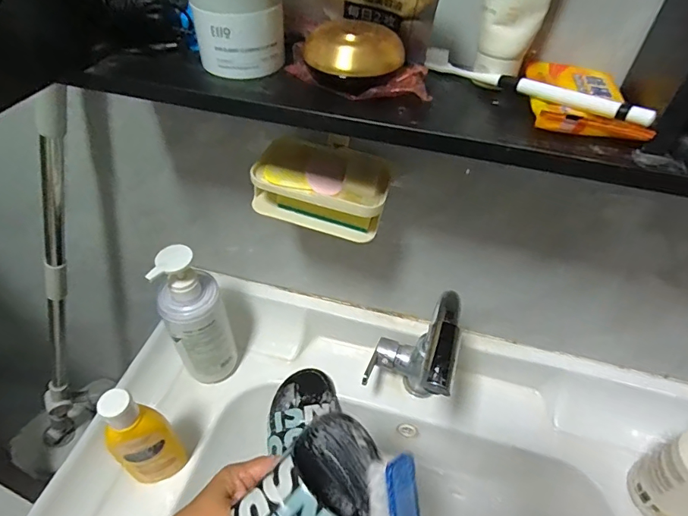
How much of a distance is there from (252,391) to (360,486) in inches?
12.41

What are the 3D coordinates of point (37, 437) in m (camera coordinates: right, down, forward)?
(-0.746, 0.437, 1.070)

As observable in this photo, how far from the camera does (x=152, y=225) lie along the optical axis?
682 mm

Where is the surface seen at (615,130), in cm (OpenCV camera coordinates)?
(18.3, -8.6, 29.6)

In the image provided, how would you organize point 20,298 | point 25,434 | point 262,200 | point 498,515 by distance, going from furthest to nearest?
point 20,298 → point 25,434 → point 498,515 → point 262,200

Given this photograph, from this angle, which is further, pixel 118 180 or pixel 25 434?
pixel 25 434

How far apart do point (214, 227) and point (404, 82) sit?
406 millimetres

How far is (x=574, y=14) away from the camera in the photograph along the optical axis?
1.140ft

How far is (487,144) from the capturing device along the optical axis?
310 millimetres

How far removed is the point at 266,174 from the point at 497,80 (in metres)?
0.225

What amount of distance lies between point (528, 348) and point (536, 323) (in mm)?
41

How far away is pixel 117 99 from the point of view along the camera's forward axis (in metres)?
0.518

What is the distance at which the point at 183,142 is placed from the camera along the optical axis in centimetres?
55.8

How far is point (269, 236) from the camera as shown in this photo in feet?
2.094

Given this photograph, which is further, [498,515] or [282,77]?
[498,515]

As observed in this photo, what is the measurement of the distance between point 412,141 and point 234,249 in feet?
1.358

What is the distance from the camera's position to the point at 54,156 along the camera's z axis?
21.28 inches

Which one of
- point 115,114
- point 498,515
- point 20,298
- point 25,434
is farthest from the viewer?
point 20,298

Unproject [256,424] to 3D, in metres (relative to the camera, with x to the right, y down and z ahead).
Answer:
(-0.125, 0.239, 0.630)

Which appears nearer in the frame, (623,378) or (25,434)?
(623,378)

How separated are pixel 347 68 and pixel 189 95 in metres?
0.127

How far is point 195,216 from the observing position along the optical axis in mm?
650

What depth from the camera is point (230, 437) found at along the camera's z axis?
0.613 metres
